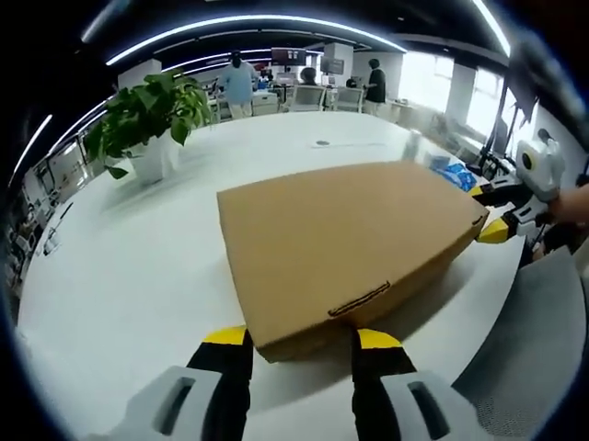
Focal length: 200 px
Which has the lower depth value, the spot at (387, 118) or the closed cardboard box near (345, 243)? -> The closed cardboard box near (345, 243)
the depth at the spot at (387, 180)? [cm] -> 19.0 centimetres
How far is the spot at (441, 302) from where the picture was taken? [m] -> 0.193 metres
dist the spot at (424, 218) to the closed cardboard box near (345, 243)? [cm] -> 8.6 centimetres
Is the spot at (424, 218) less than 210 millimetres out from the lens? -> Yes
